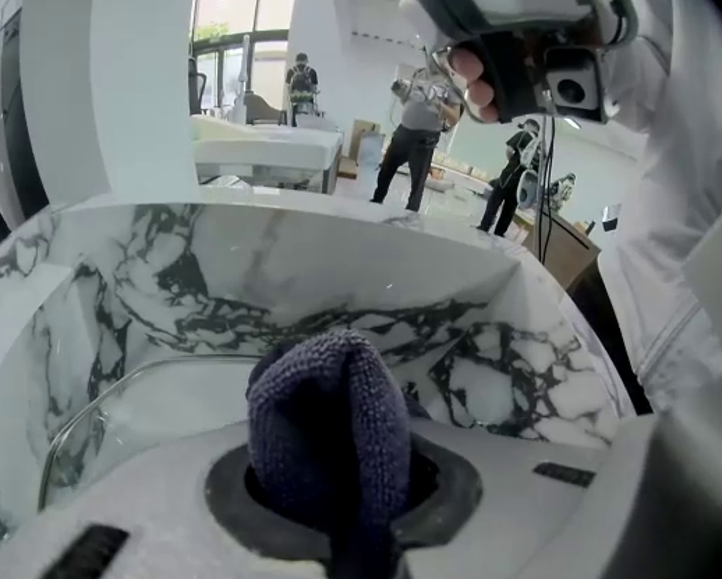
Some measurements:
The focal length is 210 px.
Compute the depth of the white marble sink at column 308, row 262 in camera coordinates. (in millimetres) About 113 mm.
Need depth of pixel column 290, row 264 from the camera. (in millimetres) 113 mm.
Pixel column 218, row 426 is how far from the camera in millimetres? That's 139 mm.
Say the depth of pixel column 290, row 136. (in millimetres) 689 mm, roughly.
Give the 3D distance separating the white marble sink at column 308, row 262 and pixel column 215, row 240. (in millimetres) My estimate is 54 mm.
80 mm: is pixel column 491, row 399 farther than that from the camera? (yes/no) yes
Distance from camera: which is greater, pixel column 470, row 437 or pixel column 354, row 124? Pixel column 354, row 124 is further away.
